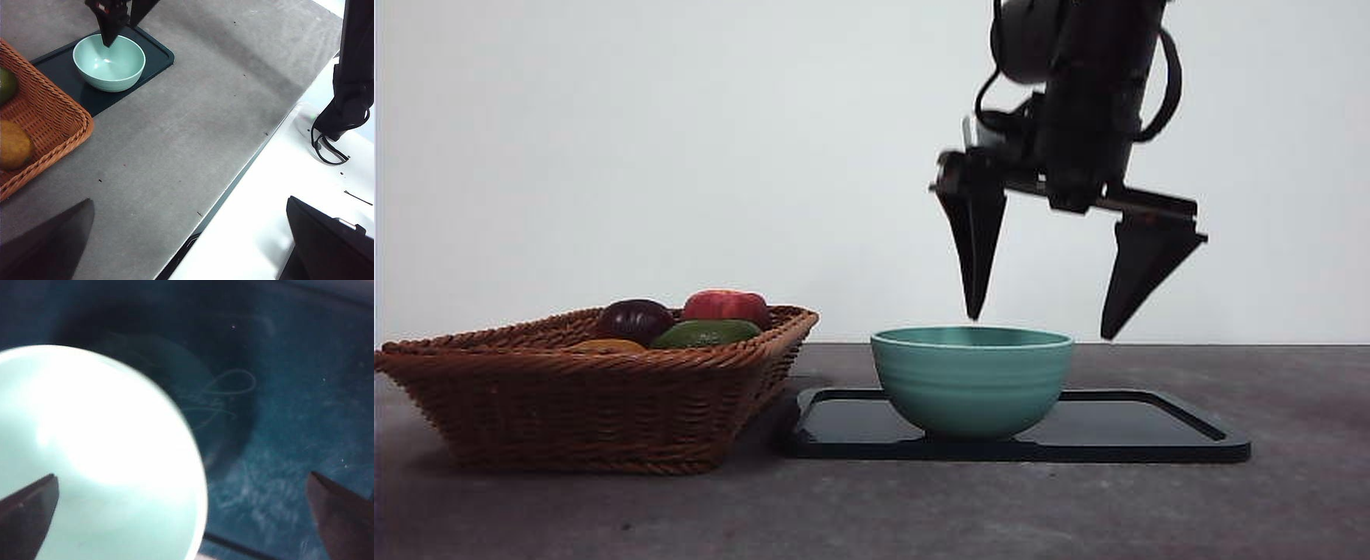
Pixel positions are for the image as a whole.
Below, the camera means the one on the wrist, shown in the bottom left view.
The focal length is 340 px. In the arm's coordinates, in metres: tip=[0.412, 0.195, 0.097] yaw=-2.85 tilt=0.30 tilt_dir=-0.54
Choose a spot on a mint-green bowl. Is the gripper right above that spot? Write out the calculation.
Mint-green bowl: at (64, 472)
Where the gripper would land: (187, 477)
Offset right in the image ≈ -0.081 m
Offset up in the image ≈ -0.022 m
Image right, in the arm's axes = (cos(yaw), sin(yaw)) = (cos(-2.85), sin(-2.85)) = (-0.958, -0.287)
Image up, in the arm's axes = (-sin(yaw), cos(yaw)) = (0.287, -0.958)
Move = offset right * image right + offset up * image up = -0.081 * (-0.958, -0.287) + (-0.022) * (0.287, -0.958) = (0.071, 0.044) m
Target = tip + move = (0.412, 0.195) + (0.071, 0.044) = (0.483, 0.239) m
Length of the move = sqrt(0.071^2 + 0.044^2) = 0.084 m
Lined up (within 0.02 m)? 0.084 >= 0.02, so no
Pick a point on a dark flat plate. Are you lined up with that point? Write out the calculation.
Dark flat plate: at (296, 412)
Where the gripper would land: (187, 477)
Offset right in the image ≈ 0.045 m
Offset up in the image ≈ 0.018 m
Image right, in the arm's axes = (cos(yaw), sin(yaw)) = (cos(-2.85), sin(-2.85)) = (-0.958, -0.287)
Image up, in the arm's axes = (-sin(yaw), cos(yaw)) = (0.287, -0.958)
Move = offset right * image right + offset up * image up = 0.045 * (-0.958, -0.287) + 0.018 * (0.287, -0.958) = (-0.038, -0.030) m
Target = tip + move = (0.412, 0.195) + (-0.038, -0.030) = (0.374, 0.165) m
Length of the move = sqrt((-0.038)^2 + (-0.030)^2) = 0.048 m
Lined up (within 0.02 m)? 0.048 >= 0.02, so no
